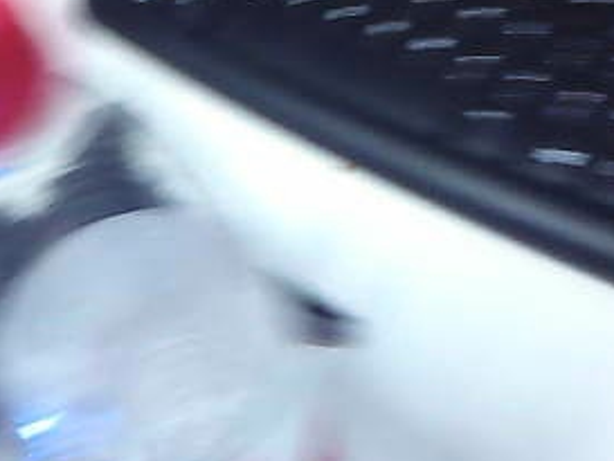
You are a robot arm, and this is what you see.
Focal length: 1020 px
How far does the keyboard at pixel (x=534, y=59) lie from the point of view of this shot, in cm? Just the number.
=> 36.5
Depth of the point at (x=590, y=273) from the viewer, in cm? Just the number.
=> 34.7
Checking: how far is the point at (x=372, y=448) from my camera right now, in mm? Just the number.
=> 331
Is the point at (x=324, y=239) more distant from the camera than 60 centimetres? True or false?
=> false
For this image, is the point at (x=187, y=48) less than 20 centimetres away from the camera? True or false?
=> false
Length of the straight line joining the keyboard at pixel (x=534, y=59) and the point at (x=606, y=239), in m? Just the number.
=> 0.071
